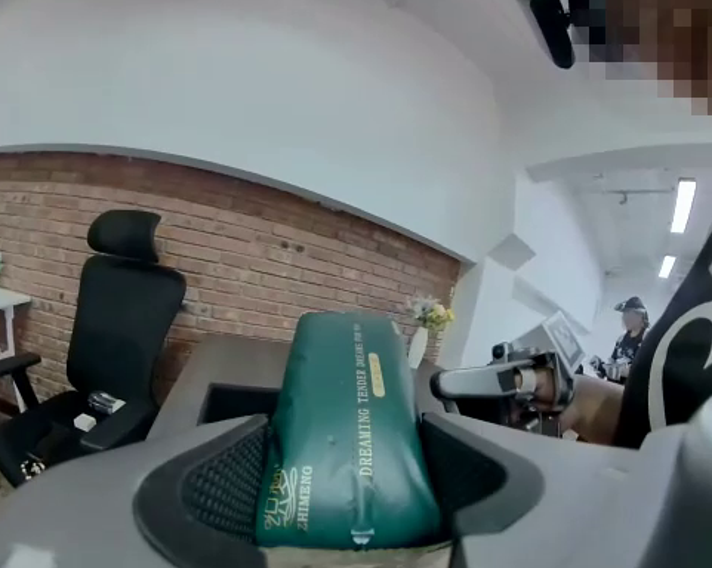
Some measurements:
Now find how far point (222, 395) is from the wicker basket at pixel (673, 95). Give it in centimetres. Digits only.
No wicker basket visible.

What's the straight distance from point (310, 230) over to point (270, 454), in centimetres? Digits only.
101.7

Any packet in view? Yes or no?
Yes.

